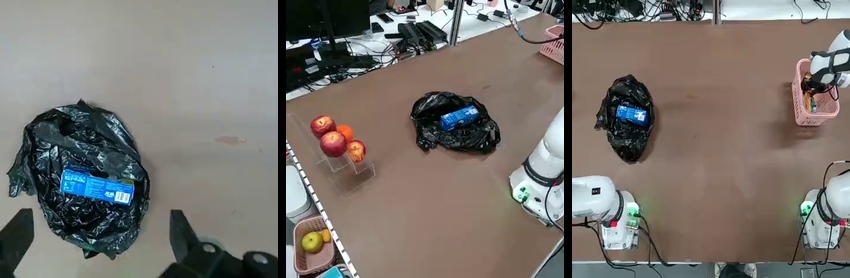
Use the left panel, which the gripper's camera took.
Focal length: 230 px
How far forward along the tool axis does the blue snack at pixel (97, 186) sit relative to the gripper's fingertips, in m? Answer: approximately 0.394 m
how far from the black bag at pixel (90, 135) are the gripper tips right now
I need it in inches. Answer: approximately 14.5 in
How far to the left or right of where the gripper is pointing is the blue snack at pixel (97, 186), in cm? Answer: left by 4.2 cm
